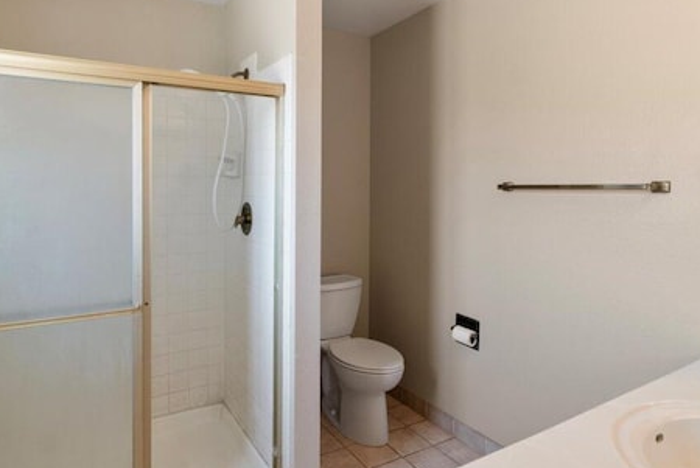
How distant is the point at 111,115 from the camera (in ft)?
4.75

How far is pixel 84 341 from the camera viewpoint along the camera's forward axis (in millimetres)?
1476

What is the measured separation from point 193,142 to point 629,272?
193 cm

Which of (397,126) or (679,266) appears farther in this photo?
(397,126)

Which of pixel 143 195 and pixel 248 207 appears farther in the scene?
pixel 248 207

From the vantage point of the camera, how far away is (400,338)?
2782 mm

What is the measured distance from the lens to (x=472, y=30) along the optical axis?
2.18m

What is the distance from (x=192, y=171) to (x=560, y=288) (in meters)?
1.77

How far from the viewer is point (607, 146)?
5.63 feet

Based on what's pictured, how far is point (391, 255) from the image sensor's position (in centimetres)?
282

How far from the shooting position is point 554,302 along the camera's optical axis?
1.95 meters

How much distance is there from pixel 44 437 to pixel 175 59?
186cm

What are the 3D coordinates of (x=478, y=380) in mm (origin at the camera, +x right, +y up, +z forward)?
(637, -728, 2312)

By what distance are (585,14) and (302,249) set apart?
4.84 ft

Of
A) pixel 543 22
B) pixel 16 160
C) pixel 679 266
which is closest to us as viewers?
pixel 16 160

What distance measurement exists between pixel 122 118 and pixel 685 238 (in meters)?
1.99

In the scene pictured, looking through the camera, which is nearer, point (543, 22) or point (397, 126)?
point (543, 22)

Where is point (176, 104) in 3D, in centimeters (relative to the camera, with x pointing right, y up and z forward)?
(-79, 59, 185)

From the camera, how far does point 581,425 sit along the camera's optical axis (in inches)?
40.5

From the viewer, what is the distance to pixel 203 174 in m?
2.12

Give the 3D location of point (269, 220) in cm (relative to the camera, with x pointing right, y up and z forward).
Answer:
(-36, 7, 189)

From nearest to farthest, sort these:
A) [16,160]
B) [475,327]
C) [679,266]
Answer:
[16,160]
[679,266]
[475,327]

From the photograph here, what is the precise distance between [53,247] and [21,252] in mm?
92
